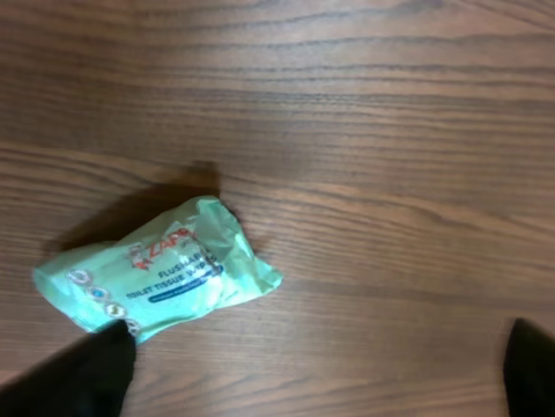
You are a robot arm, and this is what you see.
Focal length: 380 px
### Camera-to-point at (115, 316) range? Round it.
The point at (115, 316) sits about 23 cm away.

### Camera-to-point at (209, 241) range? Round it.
The point at (209, 241) sits about 22 cm away.

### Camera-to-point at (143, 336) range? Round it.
The point at (143, 336) sits about 24 cm away.

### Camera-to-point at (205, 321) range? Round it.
The point at (205, 321) sits about 27 cm away.

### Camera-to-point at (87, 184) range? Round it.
The point at (87, 184) sits about 22 cm away.

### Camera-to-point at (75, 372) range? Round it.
The point at (75, 372) sits about 8 cm away.

